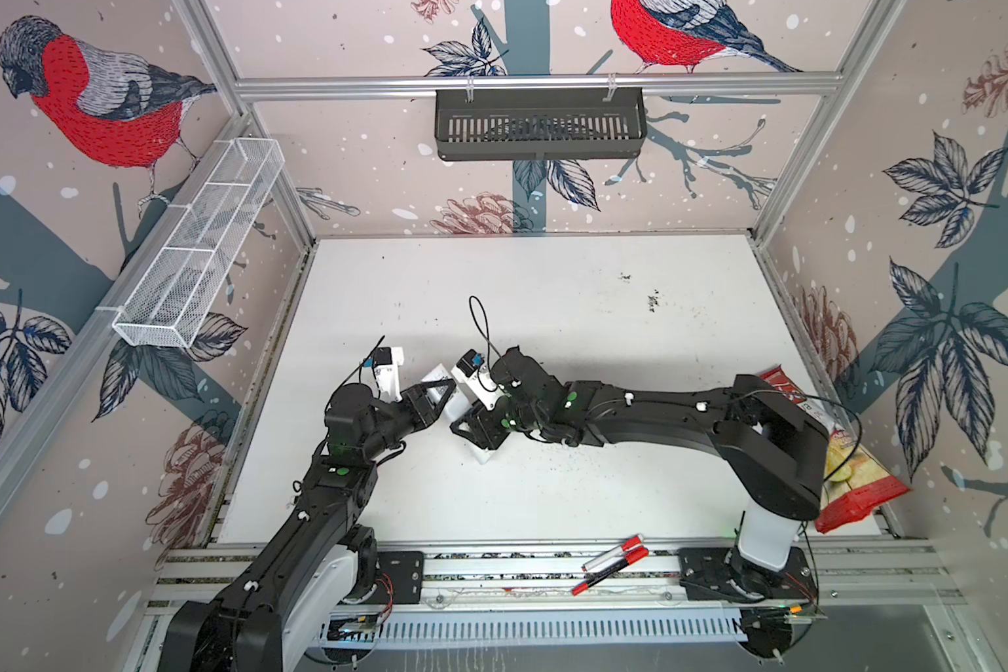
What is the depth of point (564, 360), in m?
1.018
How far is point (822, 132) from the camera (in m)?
1.023
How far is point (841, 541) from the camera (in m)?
0.777
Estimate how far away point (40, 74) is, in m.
0.598
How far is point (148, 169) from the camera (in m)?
0.776
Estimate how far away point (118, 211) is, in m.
0.711
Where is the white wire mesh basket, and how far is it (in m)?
(179, 284), 0.749 m
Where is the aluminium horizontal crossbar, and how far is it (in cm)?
(236, 84), 94.8 cm
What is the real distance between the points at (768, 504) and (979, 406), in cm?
44.1
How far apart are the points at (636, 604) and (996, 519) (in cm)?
50.9
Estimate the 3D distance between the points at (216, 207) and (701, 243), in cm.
110.4
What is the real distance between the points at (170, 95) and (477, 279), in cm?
69.3
